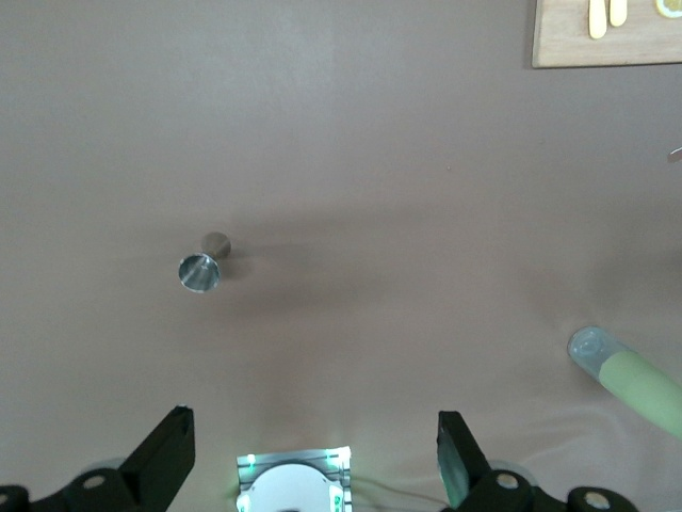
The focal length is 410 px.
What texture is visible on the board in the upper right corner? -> Light wood grain
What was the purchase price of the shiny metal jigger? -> The photo cannot show its price.
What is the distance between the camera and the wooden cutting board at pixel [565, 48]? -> Relative to the camera, the wooden cutting board at pixel [565, 48] sits at a depth of 541 millimeters.
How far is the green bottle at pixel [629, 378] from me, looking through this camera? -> The distance between the lens and the green bottle at pixel [629, 378] is 595 millimeters.
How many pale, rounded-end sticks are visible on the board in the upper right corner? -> There are two pale sticks visible on the board.
